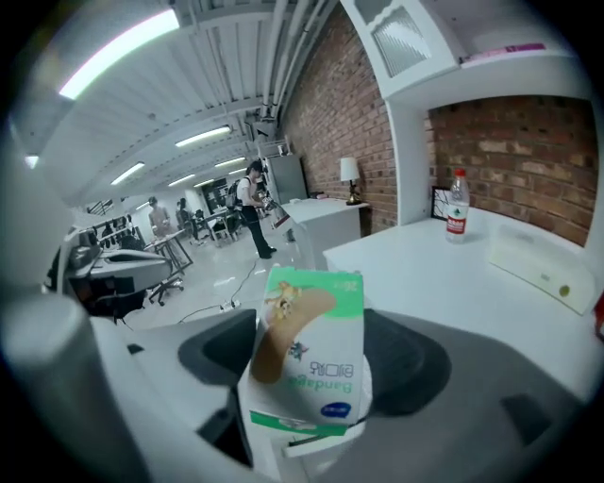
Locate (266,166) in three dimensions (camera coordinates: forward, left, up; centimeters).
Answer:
(233.6, 70.4, 134.5)

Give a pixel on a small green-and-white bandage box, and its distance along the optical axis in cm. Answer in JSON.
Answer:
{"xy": [306, 355], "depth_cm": 6.9}

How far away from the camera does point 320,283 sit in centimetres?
9.3

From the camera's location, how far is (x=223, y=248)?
10.585 ft

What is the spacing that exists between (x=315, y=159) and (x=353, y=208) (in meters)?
1.196

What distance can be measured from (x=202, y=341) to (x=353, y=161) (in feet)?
4.114

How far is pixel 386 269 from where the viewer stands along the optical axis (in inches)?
13.25

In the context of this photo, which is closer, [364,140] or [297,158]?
[364,140]

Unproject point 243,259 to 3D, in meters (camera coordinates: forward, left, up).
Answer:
(2.425, 1.111, -0.335)

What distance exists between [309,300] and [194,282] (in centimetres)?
274.2

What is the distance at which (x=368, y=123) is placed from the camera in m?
0.798

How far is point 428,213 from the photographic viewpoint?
570 millimetres

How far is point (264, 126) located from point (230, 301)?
3752mm

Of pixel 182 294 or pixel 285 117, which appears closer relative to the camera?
pixel 182 294

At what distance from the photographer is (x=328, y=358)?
0.067 metres

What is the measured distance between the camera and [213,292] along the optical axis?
1.673 m

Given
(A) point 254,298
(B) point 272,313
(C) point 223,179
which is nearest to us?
(B) point 272,313

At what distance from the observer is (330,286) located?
0.091m
